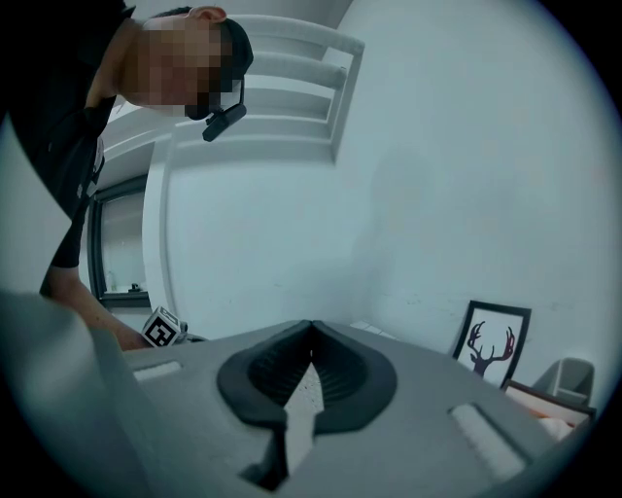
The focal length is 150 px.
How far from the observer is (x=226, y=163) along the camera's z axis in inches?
24.84

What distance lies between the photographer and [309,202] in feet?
2.491

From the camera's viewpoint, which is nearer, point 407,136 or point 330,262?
point 407,136

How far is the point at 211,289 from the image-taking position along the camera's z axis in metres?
0.601

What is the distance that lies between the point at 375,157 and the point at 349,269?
57.1 cm

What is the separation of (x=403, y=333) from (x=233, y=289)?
29.43 inches

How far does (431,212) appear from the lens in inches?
13.60

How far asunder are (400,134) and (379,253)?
1.465ft

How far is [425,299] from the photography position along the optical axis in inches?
15.00

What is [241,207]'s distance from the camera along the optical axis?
2.147 ft

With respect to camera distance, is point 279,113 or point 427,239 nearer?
point 427,239

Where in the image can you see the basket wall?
(294, 420)

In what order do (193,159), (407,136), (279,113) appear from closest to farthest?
(407,136), (193,159), (279,113)

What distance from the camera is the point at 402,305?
1.530ft

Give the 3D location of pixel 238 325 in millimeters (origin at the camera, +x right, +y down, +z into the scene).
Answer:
(-361, 375, 632)

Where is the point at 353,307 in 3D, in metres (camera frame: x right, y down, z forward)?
(0.236, 0.338, 0.796)

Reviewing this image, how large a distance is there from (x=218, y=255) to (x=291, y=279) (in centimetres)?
36.9

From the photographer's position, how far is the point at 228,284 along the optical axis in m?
0.628
